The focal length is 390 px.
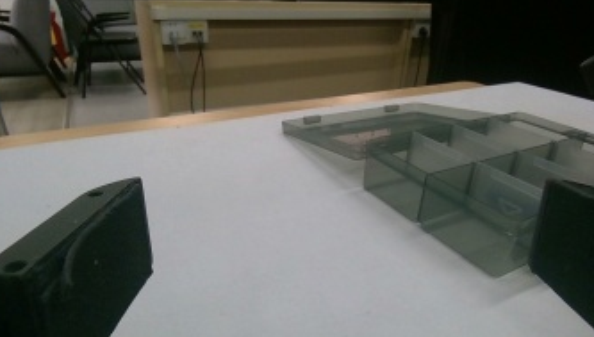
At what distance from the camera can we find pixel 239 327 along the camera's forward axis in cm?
18.4

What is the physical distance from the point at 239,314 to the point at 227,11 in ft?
4.800

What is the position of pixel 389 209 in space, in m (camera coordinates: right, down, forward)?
(0.069, 0.031, 0.288)

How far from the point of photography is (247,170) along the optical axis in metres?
0.341

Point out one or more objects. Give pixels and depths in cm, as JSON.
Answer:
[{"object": "box", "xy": [491, 186], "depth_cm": 26.4}, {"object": "wooden counter", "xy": [277, 52], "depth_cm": 160.1}]

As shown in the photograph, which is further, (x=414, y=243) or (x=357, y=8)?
(x=357, y=8)

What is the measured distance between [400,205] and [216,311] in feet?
0.502

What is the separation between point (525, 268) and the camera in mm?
231

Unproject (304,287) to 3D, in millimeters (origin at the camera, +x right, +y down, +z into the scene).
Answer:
(4, 66, 211)

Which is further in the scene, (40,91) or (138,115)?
(40,91)

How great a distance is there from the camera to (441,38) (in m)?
1.275

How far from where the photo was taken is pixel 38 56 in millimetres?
2705

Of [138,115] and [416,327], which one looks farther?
[138,115]

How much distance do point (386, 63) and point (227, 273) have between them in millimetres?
1705

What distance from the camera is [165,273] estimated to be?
0.712 feet

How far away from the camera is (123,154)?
36.1 centimetres

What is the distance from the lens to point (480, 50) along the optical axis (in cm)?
113.6

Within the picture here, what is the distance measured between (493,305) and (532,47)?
39.09 inches
